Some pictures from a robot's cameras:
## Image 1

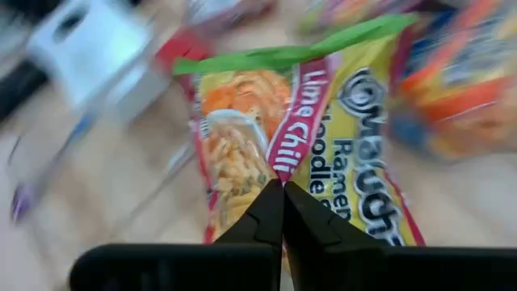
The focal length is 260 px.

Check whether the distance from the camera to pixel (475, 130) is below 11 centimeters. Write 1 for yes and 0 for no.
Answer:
0
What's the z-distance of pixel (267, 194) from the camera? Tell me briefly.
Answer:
Somewhere near 8.9 centimeters.
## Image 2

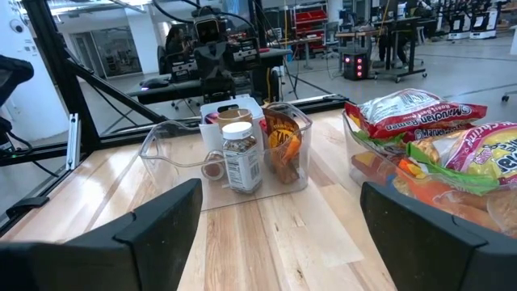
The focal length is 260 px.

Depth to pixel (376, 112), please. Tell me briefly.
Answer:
Approximately 34.9 centimeters.
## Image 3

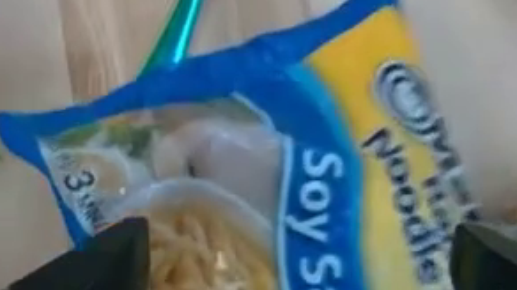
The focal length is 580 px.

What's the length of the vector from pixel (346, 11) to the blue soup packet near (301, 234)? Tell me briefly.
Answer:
Straight line: 7.4 centimeters.
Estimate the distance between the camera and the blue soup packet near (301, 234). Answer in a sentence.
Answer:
It's roughly 12.5 centimeters from the lens.
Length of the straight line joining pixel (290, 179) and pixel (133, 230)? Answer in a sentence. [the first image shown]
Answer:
My estimate is 30.6 centimeters.
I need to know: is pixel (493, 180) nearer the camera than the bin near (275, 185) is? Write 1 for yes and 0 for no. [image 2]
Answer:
1
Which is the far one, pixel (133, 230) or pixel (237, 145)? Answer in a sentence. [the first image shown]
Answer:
The more distant is pixel (133, 230).
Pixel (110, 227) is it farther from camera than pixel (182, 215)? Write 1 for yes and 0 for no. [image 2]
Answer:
0
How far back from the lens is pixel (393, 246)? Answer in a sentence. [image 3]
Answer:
The depth is 12.9 centimeters.
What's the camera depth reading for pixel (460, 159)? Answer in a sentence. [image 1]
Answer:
The depth is 27.5 centimeters.
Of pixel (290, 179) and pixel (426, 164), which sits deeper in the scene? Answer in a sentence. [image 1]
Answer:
It's pixel (426, 164).
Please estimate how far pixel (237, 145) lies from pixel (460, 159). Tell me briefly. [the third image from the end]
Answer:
Estimated: 27.0 centimeters.
